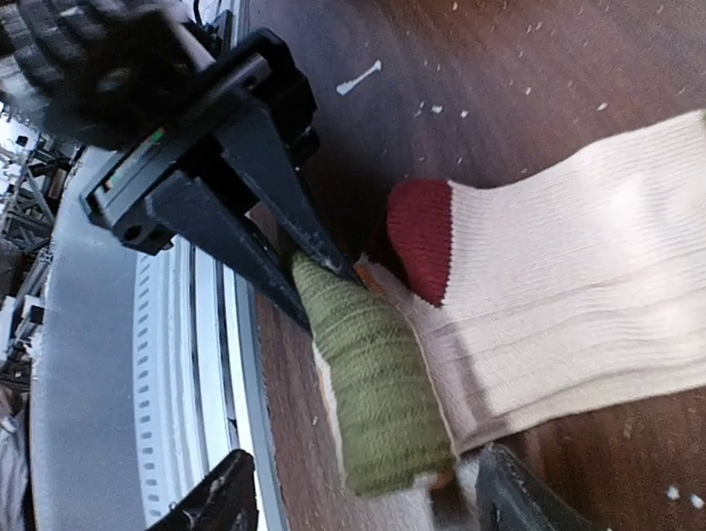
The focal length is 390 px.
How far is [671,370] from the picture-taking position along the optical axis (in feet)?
0.301

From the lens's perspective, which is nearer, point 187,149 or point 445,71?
point 187,149

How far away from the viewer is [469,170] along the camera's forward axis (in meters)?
0.159

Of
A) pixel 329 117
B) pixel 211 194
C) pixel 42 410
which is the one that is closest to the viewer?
pixel 211 194

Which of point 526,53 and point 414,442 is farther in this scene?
point 526,53

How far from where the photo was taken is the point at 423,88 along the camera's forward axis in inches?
7.39

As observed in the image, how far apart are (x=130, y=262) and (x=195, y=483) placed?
0.217 metres

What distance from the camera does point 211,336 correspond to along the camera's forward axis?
0.221 meters

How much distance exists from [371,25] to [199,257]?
0.200m

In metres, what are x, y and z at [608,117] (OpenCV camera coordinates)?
(0.105, -0.061, 0.128)

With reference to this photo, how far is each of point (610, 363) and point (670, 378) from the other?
22 millimetres

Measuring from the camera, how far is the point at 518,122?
151 millimetres

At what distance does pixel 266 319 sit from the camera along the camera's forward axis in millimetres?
199

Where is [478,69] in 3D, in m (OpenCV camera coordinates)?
(0.063, -0.099, 0.171)

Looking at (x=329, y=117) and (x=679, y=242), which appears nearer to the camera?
(x=679, y=242)

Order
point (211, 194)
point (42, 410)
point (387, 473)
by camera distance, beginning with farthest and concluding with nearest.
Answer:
1. point (42, 410)
2. point (211, 194)
3. point (387, 473)

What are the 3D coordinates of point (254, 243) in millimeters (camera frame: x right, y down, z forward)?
(-33, -7, 128)

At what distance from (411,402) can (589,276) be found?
0.073 meters

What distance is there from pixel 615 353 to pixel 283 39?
1.082ft

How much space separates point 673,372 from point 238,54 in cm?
19.1

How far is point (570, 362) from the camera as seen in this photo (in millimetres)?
111

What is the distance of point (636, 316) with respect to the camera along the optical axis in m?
0.103

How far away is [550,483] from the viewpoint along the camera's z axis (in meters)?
0.104
